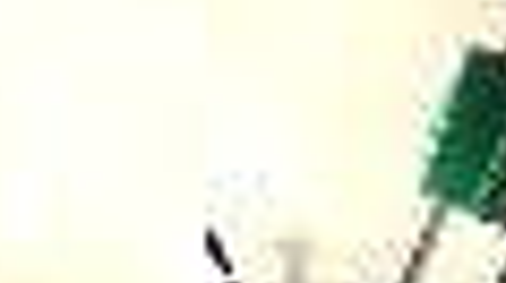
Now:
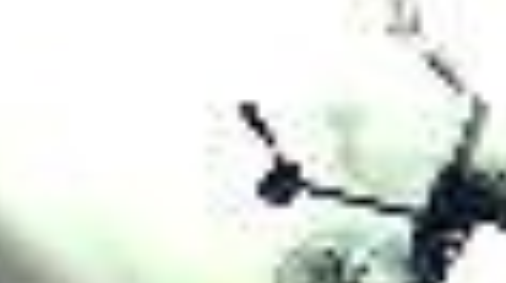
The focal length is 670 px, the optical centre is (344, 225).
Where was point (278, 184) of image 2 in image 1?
out of view
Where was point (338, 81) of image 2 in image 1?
[295, 215]
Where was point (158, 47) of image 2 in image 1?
[128, 166]
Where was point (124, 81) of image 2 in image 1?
[89, 193]
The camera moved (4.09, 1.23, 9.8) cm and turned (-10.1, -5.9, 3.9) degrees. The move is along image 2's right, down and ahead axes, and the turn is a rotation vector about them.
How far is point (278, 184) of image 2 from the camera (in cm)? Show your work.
Match in image 1: out of view, so can't triangulate
Depth by eye ≈ 141.1 cm
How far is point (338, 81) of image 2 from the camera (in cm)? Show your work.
Match in image 1: (295, 215)
Lens distortion: small
With the camera's turn undone = (295, 215) rotated by (10.1, 5.9, -3.9) degrees = (359, 97)
Parallax in x = 359 − 338 = 21 px
Pixels from centre = 359 − 344 = 15 px
Depth = (focal length × move right − pixels from centre × move ahead) / parallax = (670 × 4.09 − 15 × 9.8) / 21 = (2740.3 − 147) / 21 = 2593.3 / 21 = 123.5 cm
